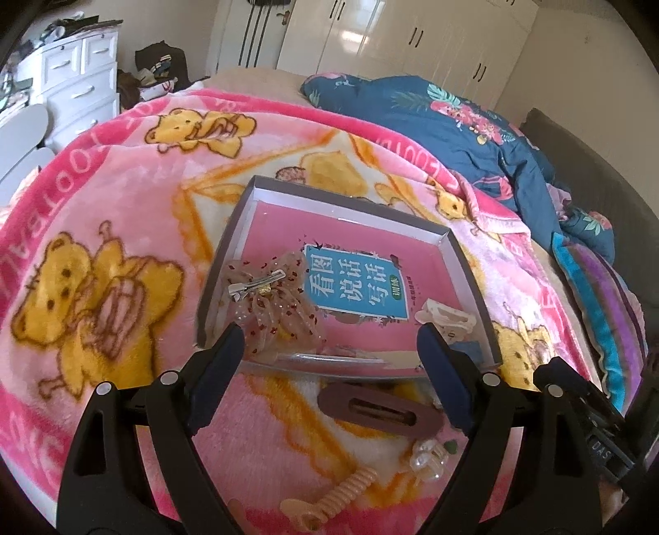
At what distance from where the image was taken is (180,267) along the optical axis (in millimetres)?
224

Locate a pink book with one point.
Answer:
(354, 283)

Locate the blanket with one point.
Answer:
(103, 214)

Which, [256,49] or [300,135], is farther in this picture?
[256,49]

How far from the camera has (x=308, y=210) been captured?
337mm

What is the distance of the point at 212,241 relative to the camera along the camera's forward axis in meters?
0.25

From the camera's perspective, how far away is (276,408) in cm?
17.0

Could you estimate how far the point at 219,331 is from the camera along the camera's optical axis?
0.19 m

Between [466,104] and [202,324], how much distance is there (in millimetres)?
824

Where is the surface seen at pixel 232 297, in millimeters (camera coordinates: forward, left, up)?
(192, 78, -28)

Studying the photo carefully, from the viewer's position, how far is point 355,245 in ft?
1.06

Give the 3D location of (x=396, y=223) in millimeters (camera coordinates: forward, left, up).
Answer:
(358, -97, 57)

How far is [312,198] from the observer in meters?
0.33

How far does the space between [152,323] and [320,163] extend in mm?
379

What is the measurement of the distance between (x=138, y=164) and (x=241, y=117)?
242mm

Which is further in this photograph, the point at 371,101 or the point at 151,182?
the point at 371,101

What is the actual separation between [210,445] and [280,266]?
0.530ft

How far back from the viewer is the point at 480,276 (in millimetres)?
369

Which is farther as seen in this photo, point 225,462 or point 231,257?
point 231,257
